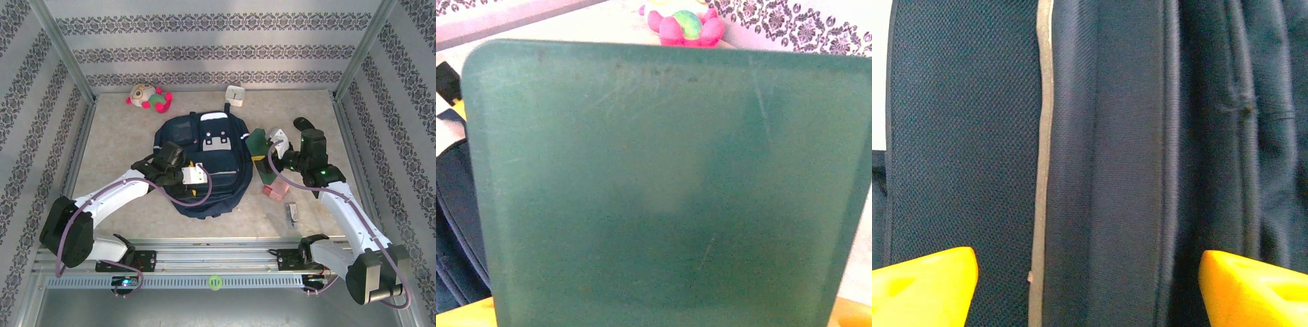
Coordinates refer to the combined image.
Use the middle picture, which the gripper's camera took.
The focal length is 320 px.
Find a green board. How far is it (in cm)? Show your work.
Position in the image: (670, 206)
Edges: (479, 207), (863, 207)
Apparent span = 863 − 479 = 384 px
Physical span ≈ 7.0 cm
Distance from the camera = focal length × physical span / apparent span = 320 × 7.0 / 384 = 5.8 cm
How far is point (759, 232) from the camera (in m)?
0.058
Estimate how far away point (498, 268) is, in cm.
6.2
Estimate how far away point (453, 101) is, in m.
0.236
